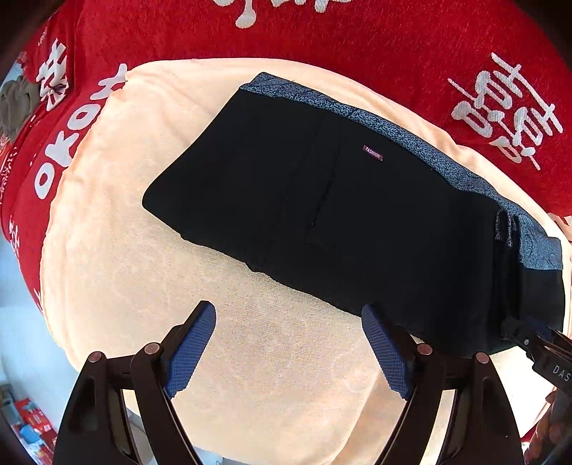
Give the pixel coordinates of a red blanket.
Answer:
[322,43]

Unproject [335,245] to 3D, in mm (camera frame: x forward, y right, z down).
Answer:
(156, 34, 1)

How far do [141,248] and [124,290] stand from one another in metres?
0.043

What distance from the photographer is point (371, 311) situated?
9.7 cm

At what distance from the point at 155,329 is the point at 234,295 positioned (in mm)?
79

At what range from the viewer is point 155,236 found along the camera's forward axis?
0.164 metres

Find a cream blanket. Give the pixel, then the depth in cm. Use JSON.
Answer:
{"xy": [250, 358], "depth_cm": 15.2}

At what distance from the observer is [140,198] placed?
169 mm

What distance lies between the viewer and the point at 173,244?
0.537ft

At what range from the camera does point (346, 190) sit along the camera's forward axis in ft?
0.537

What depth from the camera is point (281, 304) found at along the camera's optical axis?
161 mm

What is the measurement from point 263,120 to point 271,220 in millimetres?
90

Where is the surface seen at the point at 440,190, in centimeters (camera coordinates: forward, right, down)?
(17.2, 14.7, -5.2)

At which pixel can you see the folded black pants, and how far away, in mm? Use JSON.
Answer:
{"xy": [340, 215], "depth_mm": 161}

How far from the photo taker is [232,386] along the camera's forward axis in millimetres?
148

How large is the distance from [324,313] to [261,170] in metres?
0.118

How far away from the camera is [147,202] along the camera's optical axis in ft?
0.438
